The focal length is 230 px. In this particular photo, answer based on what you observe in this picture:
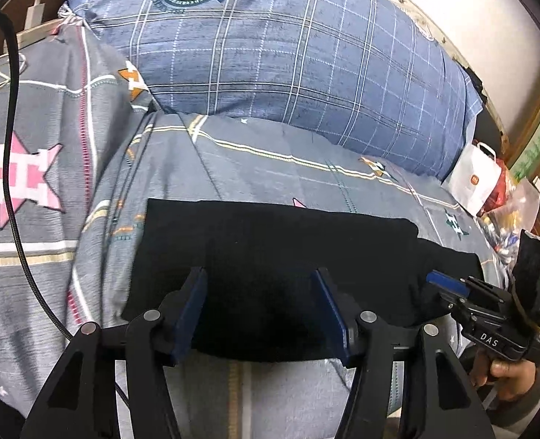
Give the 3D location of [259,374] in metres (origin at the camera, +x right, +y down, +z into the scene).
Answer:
(-0.006, 0.120, 0.146)

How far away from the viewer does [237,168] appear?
0.28m

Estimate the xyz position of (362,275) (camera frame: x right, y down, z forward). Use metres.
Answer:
(0.089, 0.053, 0.200)

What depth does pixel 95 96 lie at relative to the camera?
17.9cm

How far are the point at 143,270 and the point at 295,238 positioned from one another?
129 mm

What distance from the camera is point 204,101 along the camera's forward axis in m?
0.37

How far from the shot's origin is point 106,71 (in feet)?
0.61

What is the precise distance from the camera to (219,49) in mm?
314

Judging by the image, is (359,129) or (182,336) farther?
(359,129)

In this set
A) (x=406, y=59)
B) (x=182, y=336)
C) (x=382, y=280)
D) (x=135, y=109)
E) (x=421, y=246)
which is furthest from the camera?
(x=406, y=59)

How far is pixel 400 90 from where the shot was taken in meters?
0.44

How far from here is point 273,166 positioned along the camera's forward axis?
307mm

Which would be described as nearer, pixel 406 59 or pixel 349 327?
pixel 349 327

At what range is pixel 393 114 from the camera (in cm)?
47.7

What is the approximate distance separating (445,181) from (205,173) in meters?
0.86

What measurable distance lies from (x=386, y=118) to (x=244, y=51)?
0.38m

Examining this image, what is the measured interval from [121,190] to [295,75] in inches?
14.62

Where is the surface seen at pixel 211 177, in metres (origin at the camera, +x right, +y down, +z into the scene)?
(-0.069, -0.049, 0.255)

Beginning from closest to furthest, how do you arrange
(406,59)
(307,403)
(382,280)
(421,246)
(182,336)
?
1. (182,336)
2. (307,403)
3. (382,280)
4. (421,246)
5. (406,59)

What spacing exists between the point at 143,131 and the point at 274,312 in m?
0.30

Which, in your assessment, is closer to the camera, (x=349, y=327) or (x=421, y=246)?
(x=349, y=327)

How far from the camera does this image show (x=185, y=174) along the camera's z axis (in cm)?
24.8

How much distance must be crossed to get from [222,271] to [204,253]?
19 millimetres
